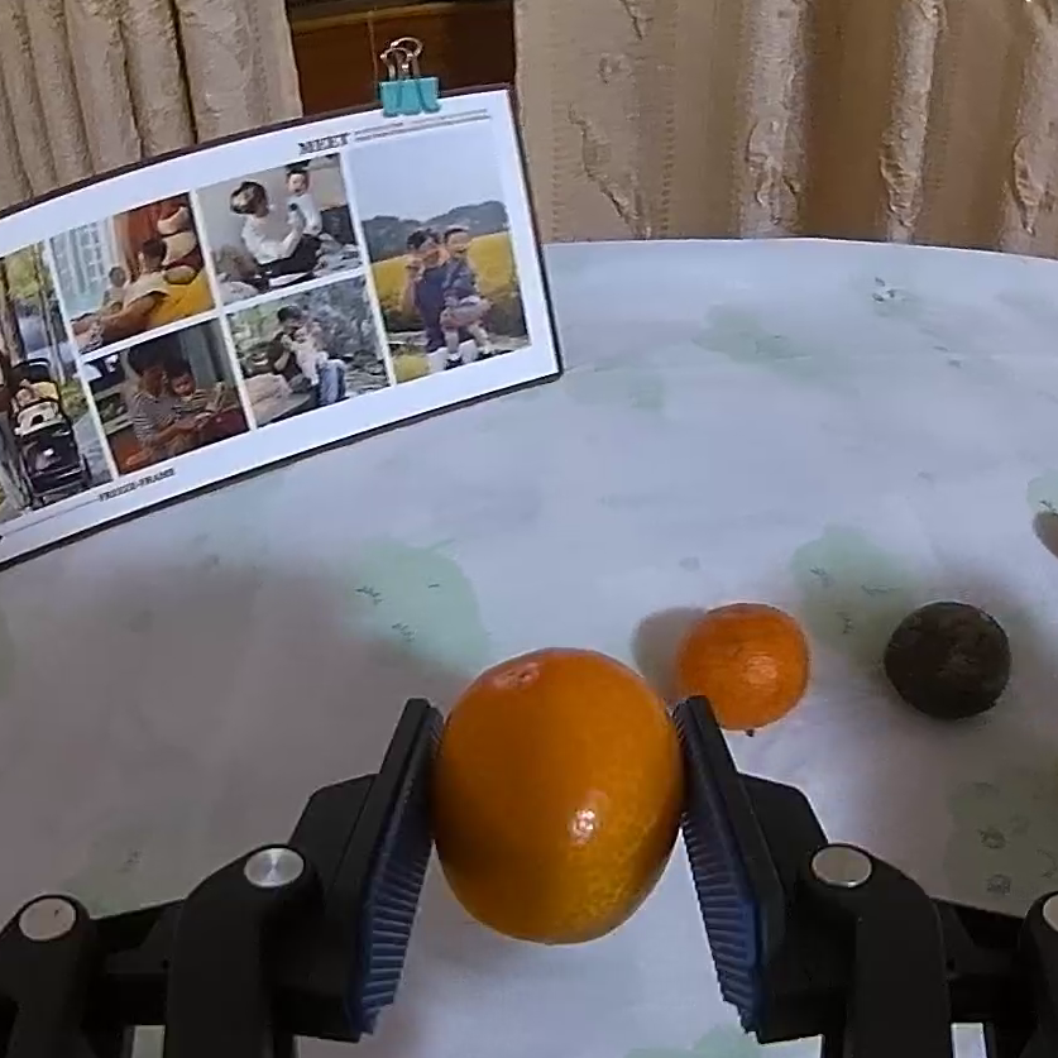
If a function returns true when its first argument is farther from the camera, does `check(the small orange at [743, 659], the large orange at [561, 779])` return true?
Yes
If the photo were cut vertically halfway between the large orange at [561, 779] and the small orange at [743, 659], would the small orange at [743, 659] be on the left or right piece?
Right
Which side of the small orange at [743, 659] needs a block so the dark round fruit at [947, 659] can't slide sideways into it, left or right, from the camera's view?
Right
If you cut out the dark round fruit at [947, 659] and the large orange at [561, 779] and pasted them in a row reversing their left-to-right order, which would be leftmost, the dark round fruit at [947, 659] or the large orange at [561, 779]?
The dark round fruit
